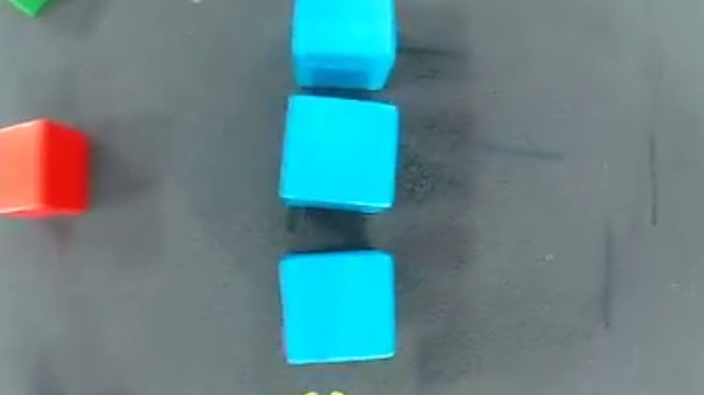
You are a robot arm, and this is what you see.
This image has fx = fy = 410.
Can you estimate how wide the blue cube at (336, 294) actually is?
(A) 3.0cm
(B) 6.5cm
(A) 3.0cm
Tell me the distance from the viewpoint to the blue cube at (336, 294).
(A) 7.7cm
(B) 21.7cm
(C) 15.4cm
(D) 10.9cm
(D) 10.9cm
